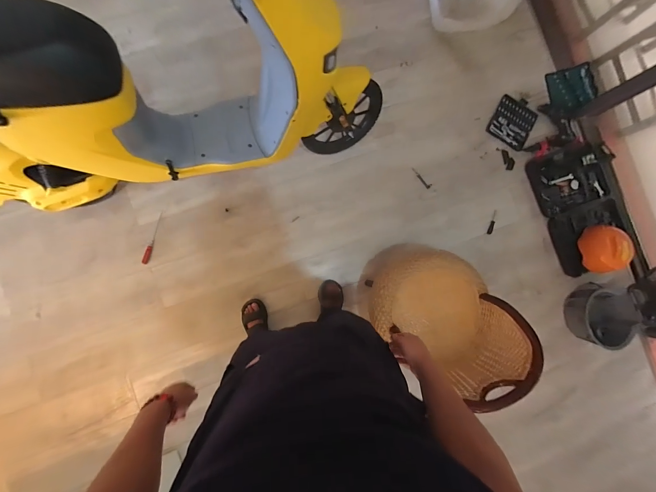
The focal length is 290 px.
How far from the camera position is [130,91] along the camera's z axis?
0.82 m

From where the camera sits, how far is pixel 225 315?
1.36 m

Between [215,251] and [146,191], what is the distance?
0.40 metres

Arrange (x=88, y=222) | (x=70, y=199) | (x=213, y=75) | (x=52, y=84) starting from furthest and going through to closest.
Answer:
(x=213, y=75)
(x=88, y=222)
(x=70, y=199)
(x=52, y=84)

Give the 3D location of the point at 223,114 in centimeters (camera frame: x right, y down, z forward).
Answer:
(-41.2, -52.0, 113.3)

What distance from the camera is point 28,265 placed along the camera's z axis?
1204 millimetres

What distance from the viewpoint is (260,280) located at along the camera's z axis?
1401mm

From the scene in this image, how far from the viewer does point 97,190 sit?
1048 mm

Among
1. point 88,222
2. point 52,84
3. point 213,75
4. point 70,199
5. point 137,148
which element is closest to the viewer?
point 52,84

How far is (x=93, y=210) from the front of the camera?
125.9 centimetres

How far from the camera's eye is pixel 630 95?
54.86 inches

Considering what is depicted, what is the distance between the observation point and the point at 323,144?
1.33m

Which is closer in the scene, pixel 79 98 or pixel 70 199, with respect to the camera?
pixel 79 98

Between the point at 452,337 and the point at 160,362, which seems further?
the point at 160,362

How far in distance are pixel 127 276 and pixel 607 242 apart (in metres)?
2.28

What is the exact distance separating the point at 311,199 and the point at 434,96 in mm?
842

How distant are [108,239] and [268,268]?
704 mm

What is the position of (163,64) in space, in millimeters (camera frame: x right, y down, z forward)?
(-794, -879, 1382)

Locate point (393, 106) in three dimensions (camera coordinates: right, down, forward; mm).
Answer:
(342, -730, 1494)

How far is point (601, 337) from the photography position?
5.092 ft

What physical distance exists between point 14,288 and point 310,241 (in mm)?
1260

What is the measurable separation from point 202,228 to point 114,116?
1.894ft
